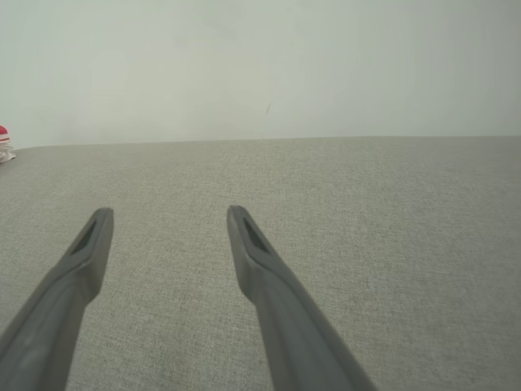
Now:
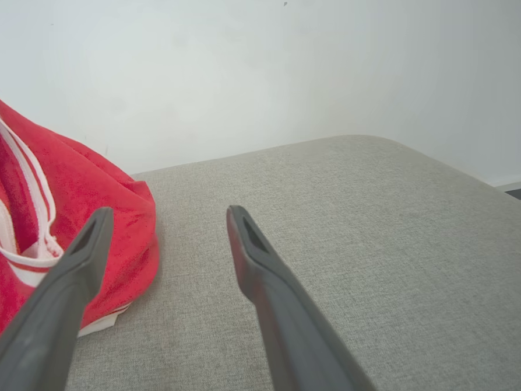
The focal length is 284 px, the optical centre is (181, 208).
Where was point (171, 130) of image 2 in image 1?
[357, 93]
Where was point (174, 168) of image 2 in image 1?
[376, 138]
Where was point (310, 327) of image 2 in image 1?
on the gripper
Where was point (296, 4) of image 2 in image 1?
out of view
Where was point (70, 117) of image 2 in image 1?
[243, 66]
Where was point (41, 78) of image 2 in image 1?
[224, 20]
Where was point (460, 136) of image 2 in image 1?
out of view
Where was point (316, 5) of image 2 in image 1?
out of view
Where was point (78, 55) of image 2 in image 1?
out of view
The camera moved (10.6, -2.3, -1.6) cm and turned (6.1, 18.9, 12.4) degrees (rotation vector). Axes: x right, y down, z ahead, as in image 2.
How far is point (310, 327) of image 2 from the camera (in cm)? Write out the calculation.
Same point in image 1: it moves with the camera, so can't triangulate
Depth by eye ≈ 6.3 cm
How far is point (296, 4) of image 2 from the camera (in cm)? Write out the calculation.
Same point in image 1: out of view, so can't triangulate
Depth by eye ≈ 48.3 cm
